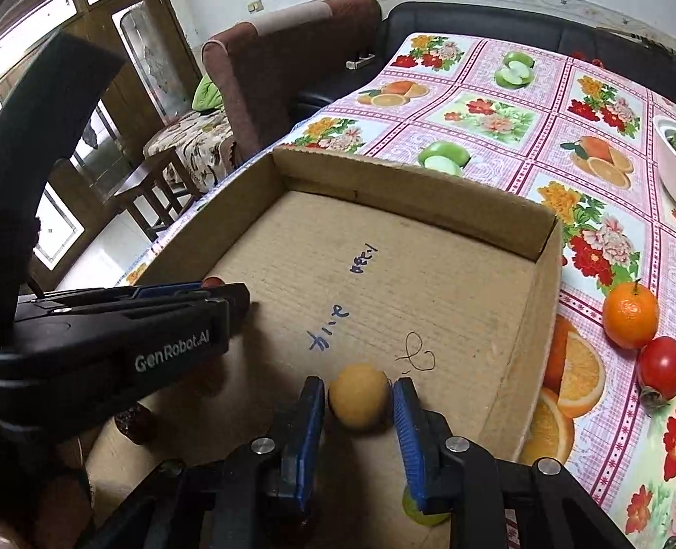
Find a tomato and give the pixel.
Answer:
[661, 368]

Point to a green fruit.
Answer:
(421,518)

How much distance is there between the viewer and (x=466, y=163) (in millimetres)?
225

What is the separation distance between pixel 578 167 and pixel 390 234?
187 mm

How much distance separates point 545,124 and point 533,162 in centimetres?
8.9

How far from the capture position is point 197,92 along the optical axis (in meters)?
1.993

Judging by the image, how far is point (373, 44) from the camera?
126.3 centimetres

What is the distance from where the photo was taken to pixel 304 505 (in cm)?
5.9

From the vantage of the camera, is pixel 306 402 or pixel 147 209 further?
pixel 147 209

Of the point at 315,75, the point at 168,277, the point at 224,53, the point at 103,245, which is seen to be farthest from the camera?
the point at 103,245

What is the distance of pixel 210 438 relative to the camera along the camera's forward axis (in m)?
0.130

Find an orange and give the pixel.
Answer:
[629,315]

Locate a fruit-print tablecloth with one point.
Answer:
(600, 125)

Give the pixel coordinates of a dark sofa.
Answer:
(474, 24)

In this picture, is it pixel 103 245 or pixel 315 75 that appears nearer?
pixel 315 75

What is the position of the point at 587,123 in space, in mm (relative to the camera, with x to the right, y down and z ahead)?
(268, -178, 230)

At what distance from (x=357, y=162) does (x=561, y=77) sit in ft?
1.064

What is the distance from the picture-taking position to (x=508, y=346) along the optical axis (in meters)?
0.129

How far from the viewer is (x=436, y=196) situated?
0.558ft

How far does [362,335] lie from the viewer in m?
0.150

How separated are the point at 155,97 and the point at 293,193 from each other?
3.095 meters

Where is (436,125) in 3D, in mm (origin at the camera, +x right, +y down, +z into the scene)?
(92, -145, 265)

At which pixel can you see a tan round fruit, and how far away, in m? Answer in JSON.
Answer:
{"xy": [357, 401], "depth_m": 0.107}
